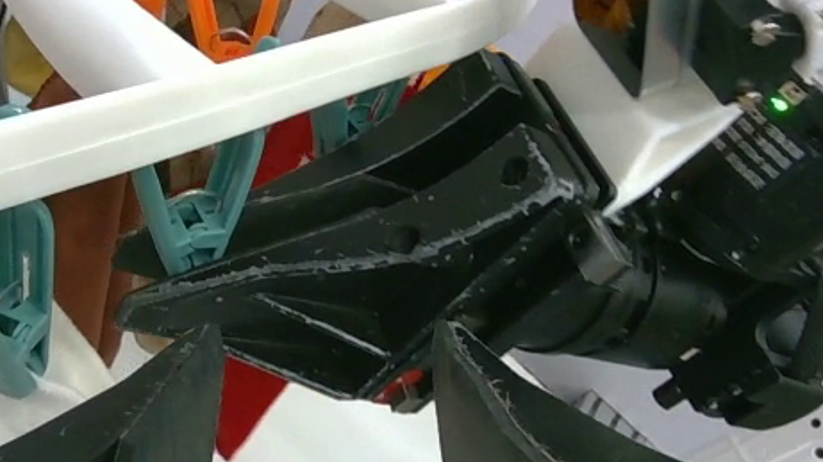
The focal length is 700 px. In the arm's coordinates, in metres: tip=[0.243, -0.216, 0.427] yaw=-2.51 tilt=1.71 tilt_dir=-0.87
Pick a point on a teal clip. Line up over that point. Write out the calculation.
Teal clip: at (15, 339)
Going straight down, the gripper lands: below the image
Error right in the image ≈ -0.062 m
Error up in the image ≈ 0.010 m
Image right, in the arm's axes = (cos(yaw), sin(yaw)) = (cos(-2.51), sin(-2.51)) = (-0.807, -0.590)
Image up, in the arm's axes = (-sin(yaw), cos(yaw)) = (0.590, -0.807)
Move = error right × image right + error up × image up = -0.062 × (-0.807, -0.590) + 0.010 × (0.590, -0.807) = (0.056, 0.029) m
New position = tip + move = (0.243, -0.216) + (0.056, 0.029) = (0.299, -0.187) m
Length of the move = √(0.056² + 0.029²) = 0.063 m
Already lined up (within 0.02 m)? 0.063 ≥ 0.02, so no
